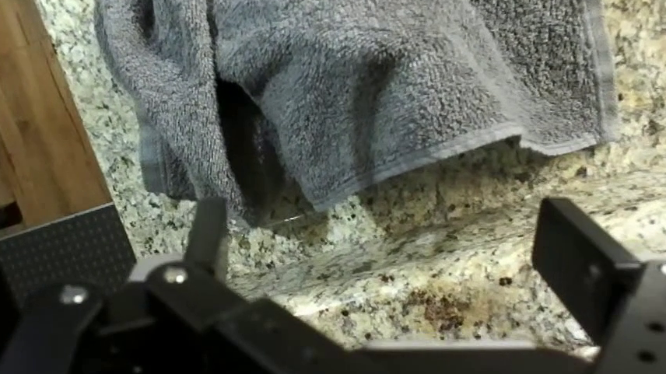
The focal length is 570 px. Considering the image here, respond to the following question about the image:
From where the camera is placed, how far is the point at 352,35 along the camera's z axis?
279mm

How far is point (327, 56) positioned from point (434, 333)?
7.03 inches

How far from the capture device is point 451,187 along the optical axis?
450mm

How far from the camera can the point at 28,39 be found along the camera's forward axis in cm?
130.9

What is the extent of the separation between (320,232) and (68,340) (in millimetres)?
377

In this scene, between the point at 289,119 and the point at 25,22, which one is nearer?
the point at 289,119

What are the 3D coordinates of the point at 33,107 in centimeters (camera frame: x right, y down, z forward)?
(-74.4, -19.7, 135.3)

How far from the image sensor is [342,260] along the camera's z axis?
440 mm

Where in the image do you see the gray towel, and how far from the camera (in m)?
[338, 33], 0.280 m

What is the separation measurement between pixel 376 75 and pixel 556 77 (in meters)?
0.192

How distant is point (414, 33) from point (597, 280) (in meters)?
0.171

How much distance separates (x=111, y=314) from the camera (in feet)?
0.355

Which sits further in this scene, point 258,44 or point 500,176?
point 500,176

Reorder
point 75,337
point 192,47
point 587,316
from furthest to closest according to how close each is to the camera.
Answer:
point 192,47 → point 587,316 → point 75,337

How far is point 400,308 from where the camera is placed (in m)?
0.349

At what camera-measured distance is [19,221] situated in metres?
1.435

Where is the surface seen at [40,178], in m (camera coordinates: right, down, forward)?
(-0.751, -0.021, 1.400)

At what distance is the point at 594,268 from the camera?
0.457 feet
